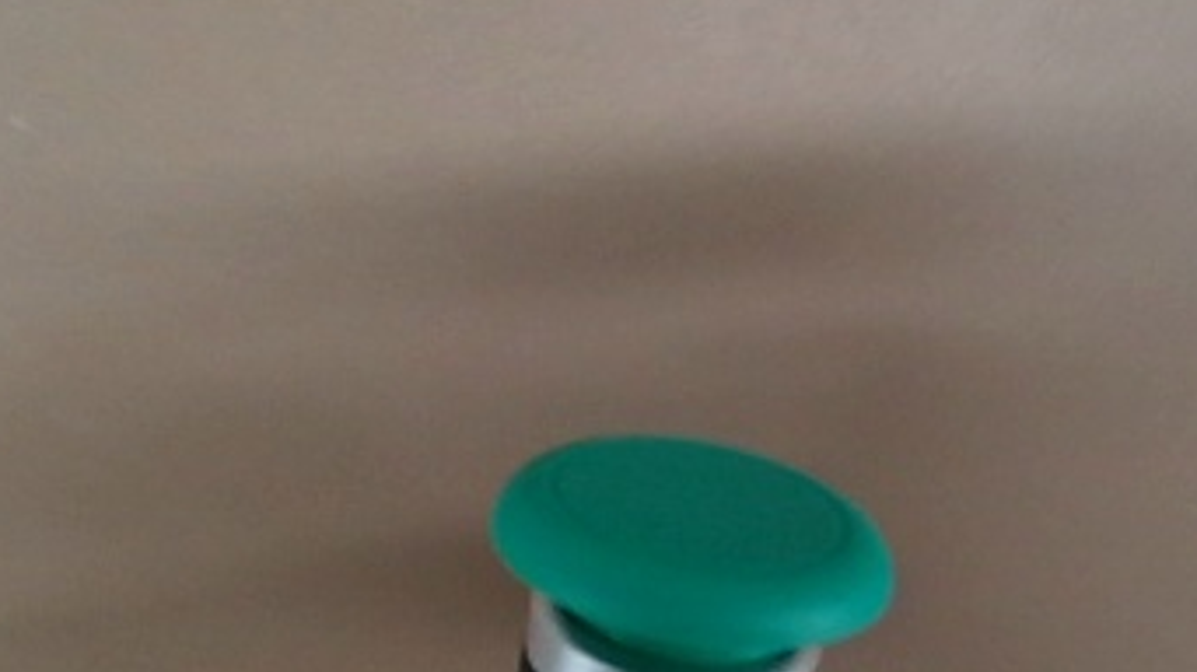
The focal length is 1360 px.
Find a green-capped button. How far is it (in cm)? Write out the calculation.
Pixel: (701, 554)
Endpoints: (505, 558), (890, 558)
Span in pixels = 890 - 505 = 385 px
Actual span ≈ 3.7 cm
Distance = focal length · actual span / span in pixels = 1360 · 3.7 / 385 = 13.1 cm
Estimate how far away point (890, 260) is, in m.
0.337
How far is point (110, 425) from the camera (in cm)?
37.1
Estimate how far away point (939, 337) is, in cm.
34.1
